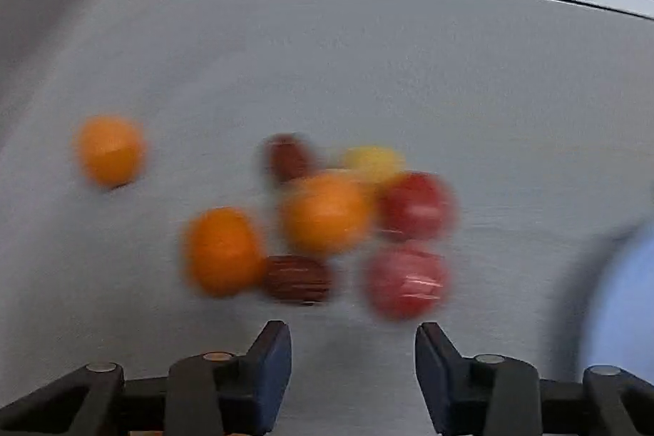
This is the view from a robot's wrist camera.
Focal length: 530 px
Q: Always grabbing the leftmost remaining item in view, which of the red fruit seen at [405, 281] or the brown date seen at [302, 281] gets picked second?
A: The red fruit.
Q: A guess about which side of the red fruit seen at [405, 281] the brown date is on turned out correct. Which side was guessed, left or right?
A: Left.
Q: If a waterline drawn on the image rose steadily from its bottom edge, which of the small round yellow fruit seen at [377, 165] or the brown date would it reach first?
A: The brown date.
